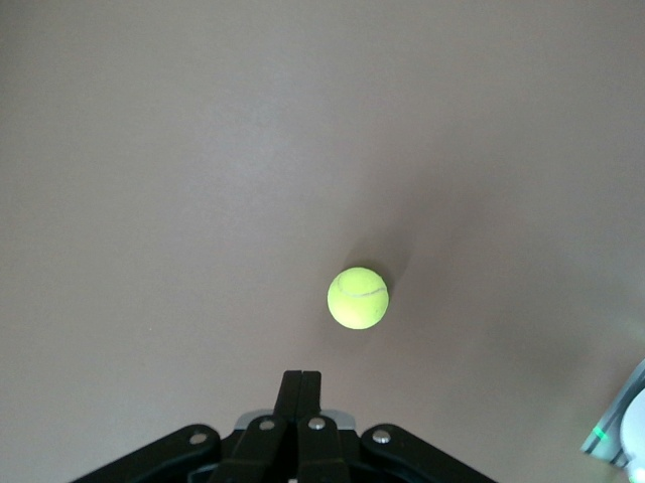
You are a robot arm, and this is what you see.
> What's the camera's distance to the spot at pixel x=565, y=361? Answer in a sentence.
The spot at pixel x=565, y=361 sits about 0.49 meters away.
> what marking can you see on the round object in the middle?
a pale curved seam line
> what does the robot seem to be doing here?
reaching for a tennis ball
> How far off is the tennis ball at x=358, y=298 from the spot at pixel x=476, y=328? Answer in a sentence.
I'd say 0.17 meters.
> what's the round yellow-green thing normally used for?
it's hit back and forth with rackets in a game of tennis.
> From the camera, how far is the tennis ball at x=358, y=298? Answer in a sentence.
It's 0.41 meters away.
